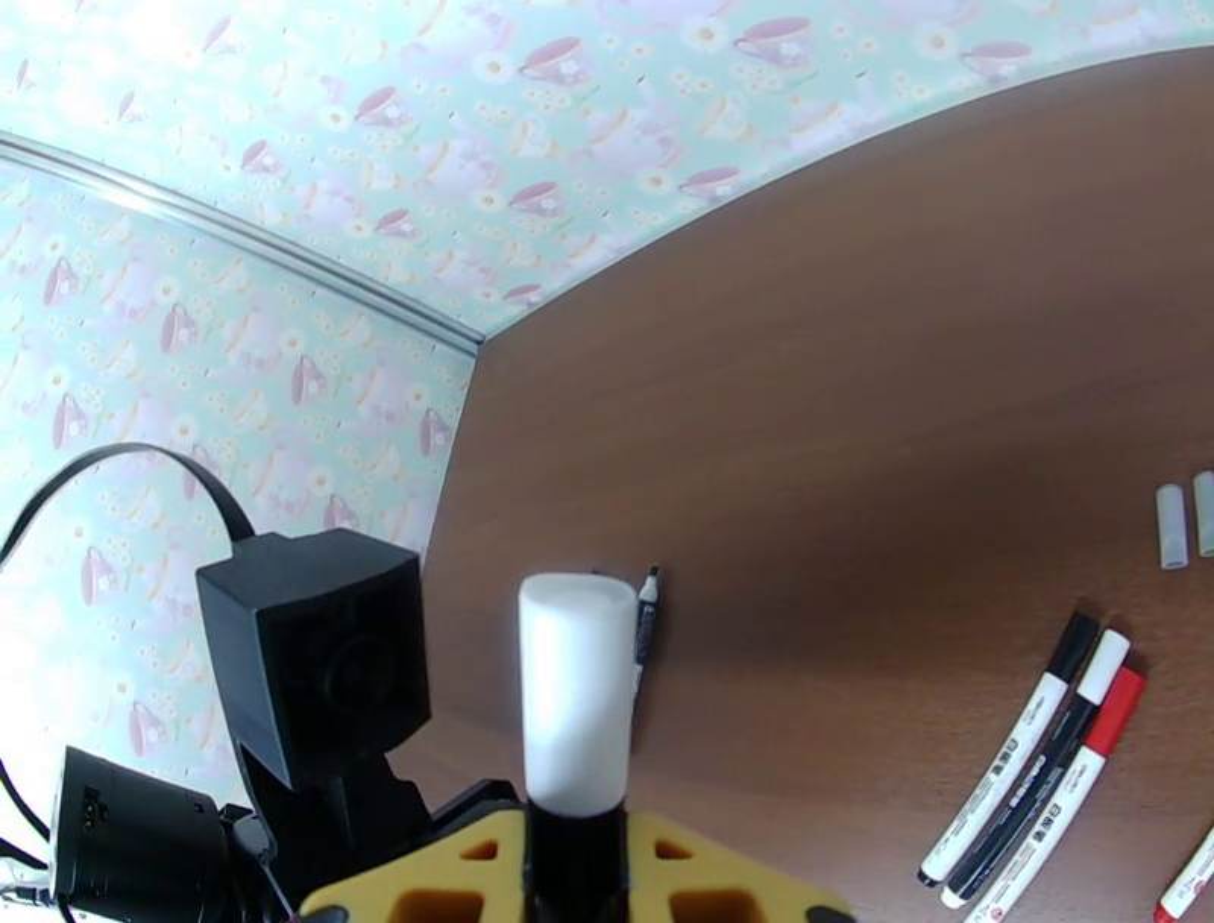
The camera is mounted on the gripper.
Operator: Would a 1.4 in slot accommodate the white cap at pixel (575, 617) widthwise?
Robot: yes
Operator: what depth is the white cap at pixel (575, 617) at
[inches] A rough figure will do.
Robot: 3 in
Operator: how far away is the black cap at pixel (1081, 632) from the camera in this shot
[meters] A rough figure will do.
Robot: 0.21 m
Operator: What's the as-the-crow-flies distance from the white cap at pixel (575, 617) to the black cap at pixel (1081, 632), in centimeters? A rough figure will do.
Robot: 26 cm
